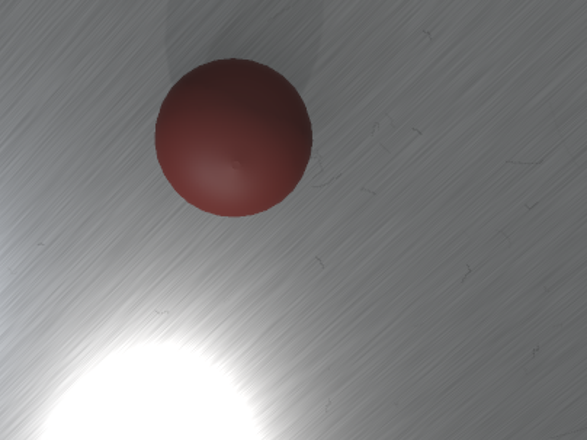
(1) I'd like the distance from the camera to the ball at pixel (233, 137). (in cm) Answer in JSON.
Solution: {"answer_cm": 20}
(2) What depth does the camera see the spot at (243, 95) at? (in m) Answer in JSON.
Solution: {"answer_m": 0.20}
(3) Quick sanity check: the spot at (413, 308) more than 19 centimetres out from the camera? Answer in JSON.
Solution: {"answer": true}
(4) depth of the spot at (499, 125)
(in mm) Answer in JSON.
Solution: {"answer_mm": 241}
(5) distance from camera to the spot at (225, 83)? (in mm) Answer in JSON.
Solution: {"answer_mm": 198}
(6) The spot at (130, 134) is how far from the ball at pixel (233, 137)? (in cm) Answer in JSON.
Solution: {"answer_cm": 5}
